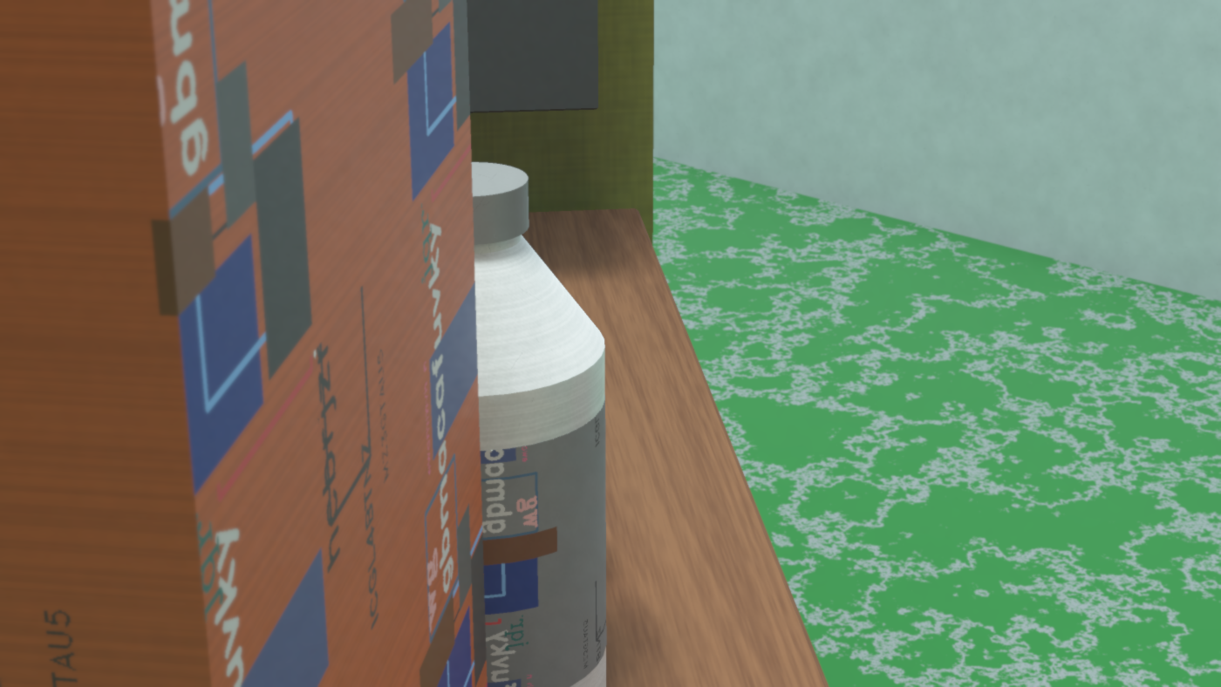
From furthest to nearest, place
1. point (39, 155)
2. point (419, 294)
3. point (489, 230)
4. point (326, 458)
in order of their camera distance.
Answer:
point (489, 230)
point (419, 294)
point (326, 458)
point (39, 155)

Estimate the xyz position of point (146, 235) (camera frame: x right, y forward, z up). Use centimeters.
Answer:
(-6.2, 27.1, 1.4)

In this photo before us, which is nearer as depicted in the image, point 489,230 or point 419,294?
point 419,294

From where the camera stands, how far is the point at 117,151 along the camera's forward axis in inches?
10.51

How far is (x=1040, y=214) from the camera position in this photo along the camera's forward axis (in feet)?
10.923

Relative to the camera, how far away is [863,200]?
3.572 meters

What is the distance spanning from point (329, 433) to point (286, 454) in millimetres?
26

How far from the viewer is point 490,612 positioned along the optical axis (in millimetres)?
533

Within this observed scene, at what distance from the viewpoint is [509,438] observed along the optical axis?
0.516 m

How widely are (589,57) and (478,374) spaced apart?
0.335 m

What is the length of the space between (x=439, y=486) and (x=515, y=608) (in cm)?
9.5

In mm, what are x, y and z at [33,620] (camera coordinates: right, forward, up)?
(-85, 296, -41)

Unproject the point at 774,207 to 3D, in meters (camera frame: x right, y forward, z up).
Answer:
(0.293, 3.591, 0.242)

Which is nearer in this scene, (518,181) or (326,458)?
(326,458)

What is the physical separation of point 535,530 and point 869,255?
286.9 cm

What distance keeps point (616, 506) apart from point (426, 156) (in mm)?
288

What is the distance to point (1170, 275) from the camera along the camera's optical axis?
3197 mm

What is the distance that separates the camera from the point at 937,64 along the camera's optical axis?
3.384m

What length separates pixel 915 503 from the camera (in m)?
2.496

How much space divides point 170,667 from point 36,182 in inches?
2.95

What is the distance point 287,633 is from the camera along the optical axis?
335 millimetres

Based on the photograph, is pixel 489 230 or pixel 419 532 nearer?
pixel 419 532

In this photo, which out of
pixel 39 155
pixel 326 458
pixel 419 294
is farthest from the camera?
pixel 419 294
